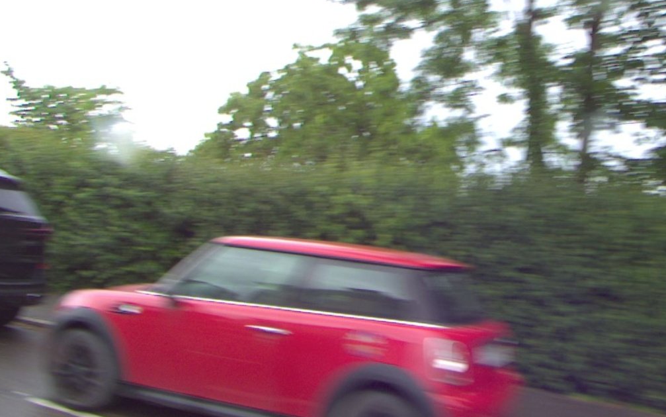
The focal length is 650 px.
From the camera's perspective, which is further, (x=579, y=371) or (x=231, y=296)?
(x=579, y=371)

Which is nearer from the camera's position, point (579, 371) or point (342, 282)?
point (342, 282)

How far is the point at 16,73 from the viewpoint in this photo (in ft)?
61.3

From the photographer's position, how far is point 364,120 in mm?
21932

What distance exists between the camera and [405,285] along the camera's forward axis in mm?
4059

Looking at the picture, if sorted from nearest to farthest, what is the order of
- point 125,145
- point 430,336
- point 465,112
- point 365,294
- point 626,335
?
point 430,336, point 365,294, point 626,335, point 125,145, point 465,112

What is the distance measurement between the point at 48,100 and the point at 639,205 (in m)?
16.7

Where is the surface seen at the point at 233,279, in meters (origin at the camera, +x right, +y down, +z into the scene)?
(-0.67, 0.48, 4.68)

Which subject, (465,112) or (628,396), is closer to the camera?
(628,396)

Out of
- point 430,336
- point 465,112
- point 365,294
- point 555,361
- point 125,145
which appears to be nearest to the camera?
point 430,336

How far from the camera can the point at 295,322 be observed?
426 centimetres

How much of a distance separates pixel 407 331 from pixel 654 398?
4011mm

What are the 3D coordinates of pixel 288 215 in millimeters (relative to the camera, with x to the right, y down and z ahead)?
(-563, 95, 9029)

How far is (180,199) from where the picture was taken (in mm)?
9997

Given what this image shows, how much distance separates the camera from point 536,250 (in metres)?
7.04

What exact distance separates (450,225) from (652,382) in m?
2.89

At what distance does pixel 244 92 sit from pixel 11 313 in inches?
642

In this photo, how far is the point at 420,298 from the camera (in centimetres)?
406

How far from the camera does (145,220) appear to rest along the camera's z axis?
1036 centimetres

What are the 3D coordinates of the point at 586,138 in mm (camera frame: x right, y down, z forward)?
(4308, -1163, 10686)

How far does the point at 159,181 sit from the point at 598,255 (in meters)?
6.48

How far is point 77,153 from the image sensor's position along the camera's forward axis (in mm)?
11422

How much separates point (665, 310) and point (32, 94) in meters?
17.5
